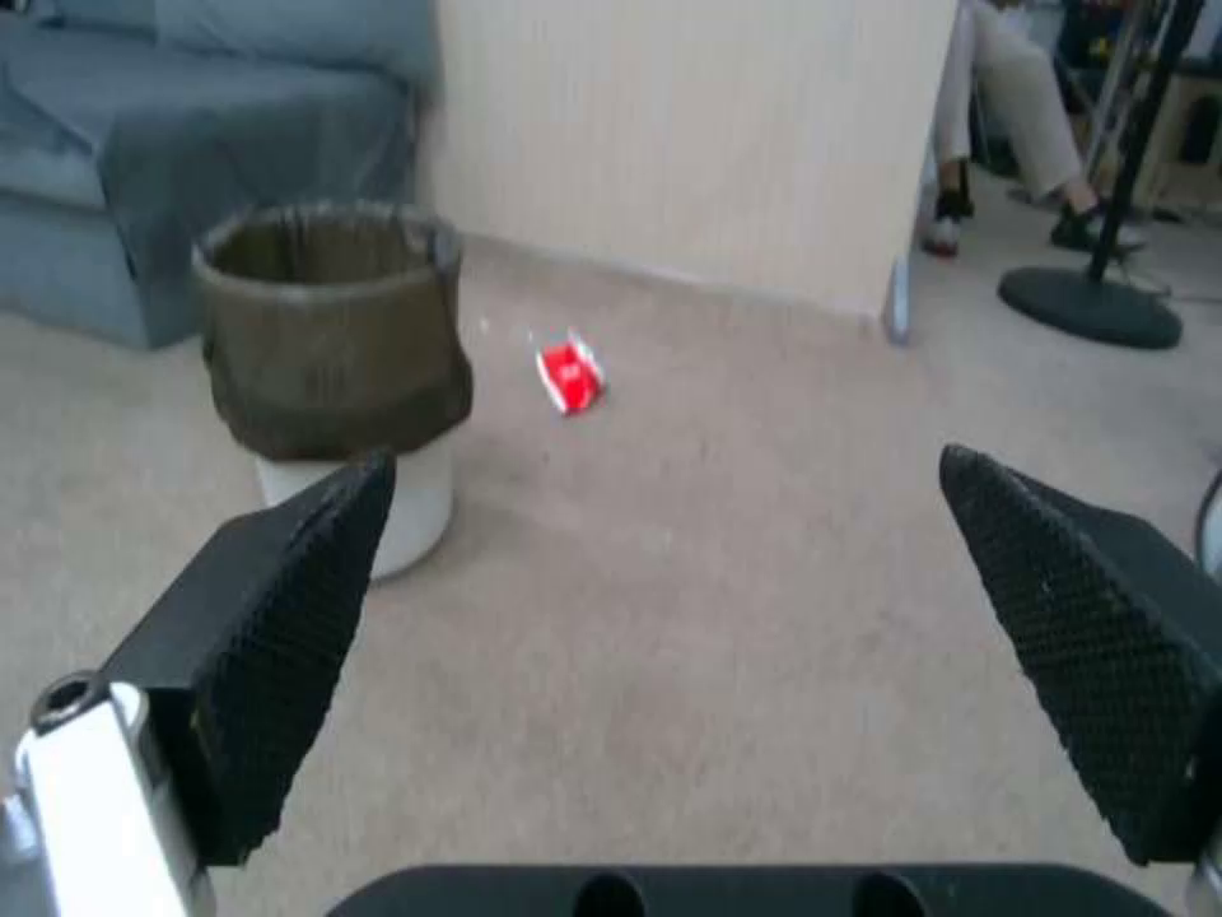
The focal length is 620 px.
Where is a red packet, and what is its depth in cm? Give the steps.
Location: (570, 376)
Opposite edges: (544, 390), (596, 359)
Span in pixels = √((596 − 544)² + (390 − 359)²) = 61 px
Real span ≈ 9.5 cm
Distance = focal length × real span ÷ span in pixels = 620 × 9.5 ÷ 61 = 96.6 cm
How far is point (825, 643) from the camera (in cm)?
66.0
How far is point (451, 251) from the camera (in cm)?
63.7
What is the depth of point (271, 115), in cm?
110.3
